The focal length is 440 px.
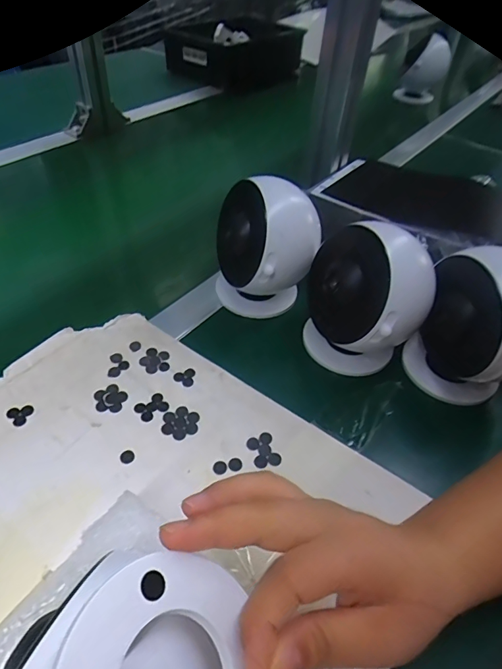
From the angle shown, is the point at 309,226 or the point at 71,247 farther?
the point at 71,247

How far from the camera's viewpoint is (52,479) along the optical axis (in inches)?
12.27

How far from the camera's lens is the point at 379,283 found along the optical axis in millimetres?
337

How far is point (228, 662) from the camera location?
0.545ft

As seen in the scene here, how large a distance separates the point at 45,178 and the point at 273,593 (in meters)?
1.251

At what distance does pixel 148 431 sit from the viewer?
345 mm

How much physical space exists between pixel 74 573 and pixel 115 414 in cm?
13.3

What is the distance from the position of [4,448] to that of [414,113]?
41.63 inches

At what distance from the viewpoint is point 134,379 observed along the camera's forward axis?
379 mm

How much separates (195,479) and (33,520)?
109 mm

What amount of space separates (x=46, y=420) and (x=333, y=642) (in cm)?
26.5

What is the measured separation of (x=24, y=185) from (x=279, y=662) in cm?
126.3

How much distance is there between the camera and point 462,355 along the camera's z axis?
0.352 meters

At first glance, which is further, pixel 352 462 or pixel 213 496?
pixel 352 462

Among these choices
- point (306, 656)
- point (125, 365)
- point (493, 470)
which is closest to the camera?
point (306, 656)

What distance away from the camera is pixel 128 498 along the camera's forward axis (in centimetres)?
27.1

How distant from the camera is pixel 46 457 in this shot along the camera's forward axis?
323 mm

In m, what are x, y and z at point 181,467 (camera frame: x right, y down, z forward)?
(-0.052, 0.099, 0.326)

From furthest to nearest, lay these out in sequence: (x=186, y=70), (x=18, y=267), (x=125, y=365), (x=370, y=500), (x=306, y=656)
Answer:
1. (x=18, y=267)
2. (x=186, y=70)
3. (x=125, y=365)
4. (x=370, y=500)
5. (x=306, y=656)

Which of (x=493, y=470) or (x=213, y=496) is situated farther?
(x=493, y=470)

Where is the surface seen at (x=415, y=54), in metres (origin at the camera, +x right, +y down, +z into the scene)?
(0.382, -0.650, 1.021)

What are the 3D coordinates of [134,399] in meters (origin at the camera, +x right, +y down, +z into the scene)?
(-0.097, 0.054, 0.366)

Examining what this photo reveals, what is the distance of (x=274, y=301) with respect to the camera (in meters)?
0.455
